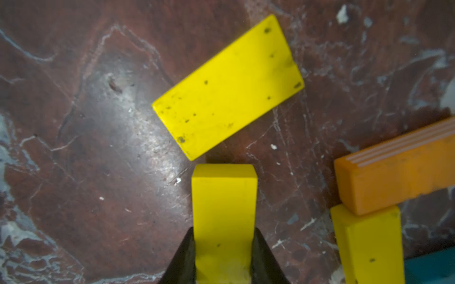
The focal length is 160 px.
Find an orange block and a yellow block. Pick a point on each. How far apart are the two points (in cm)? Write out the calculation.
Orange block: at (399, 176), depth ≈ 8.1 cm
Yellow block: at (223, 197), depth ≈ 7.5 cm
Difference in the image plane ≈ 9.0 cm
Depth difference = 8.1 - 7.5 = 0.6 cm
Straight-line distance = √(difference in the image plane² + depth difference²) = √(9.0² + 0.6²) = 9.0 cm
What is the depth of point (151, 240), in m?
0.108
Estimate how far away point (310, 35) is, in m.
0.076
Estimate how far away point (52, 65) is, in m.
0.078
